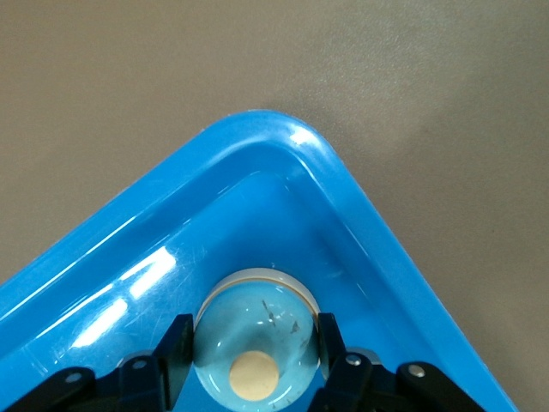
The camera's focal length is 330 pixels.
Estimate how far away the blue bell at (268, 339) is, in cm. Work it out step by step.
True size ≈ 5.1 cm
Opposite edges: (194, 339), (317, 339)
Size in the image = 317 - 194 = 123 px
Depth = focal length * true size / size in the image = 330 * 5.1 / 123 = 13.7 cm
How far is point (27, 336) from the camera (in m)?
0.17
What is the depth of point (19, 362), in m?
0.18
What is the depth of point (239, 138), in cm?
13.3
